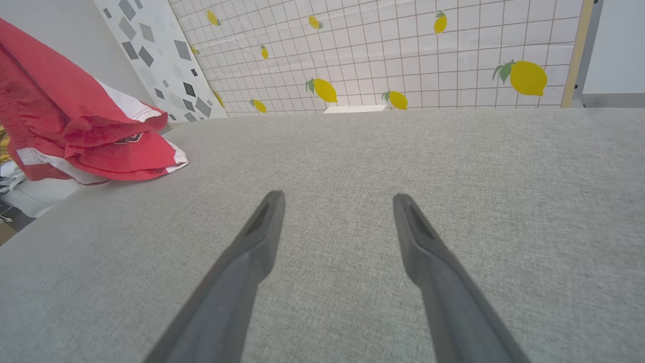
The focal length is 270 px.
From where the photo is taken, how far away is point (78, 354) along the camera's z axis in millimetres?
183

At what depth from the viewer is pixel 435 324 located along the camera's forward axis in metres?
0.07

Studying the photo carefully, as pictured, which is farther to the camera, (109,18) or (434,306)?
(109,18)

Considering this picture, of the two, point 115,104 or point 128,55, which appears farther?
point 128,55

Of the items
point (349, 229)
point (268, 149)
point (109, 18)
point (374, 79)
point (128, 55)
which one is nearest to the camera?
point (349, 229)

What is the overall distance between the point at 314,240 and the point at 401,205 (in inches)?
4.20

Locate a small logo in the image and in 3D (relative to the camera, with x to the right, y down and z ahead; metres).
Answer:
(131, 138), at (-0.251, -0.057, 0.363)

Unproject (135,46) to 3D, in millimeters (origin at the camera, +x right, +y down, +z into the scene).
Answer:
(-885, -640, 1283)

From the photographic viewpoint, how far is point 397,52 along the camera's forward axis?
746 mm

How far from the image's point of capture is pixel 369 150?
0.27 meters

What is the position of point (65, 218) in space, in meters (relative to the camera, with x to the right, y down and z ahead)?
(-0.326, 0.048, 0.349)

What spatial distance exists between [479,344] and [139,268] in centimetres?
25.1

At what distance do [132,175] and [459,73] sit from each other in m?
0.75

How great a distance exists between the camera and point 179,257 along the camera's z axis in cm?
22.3

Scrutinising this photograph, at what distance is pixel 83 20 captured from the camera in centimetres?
132.2

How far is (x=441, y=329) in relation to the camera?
6.7 centimetres

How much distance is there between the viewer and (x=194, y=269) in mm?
207

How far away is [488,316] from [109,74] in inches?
77.22
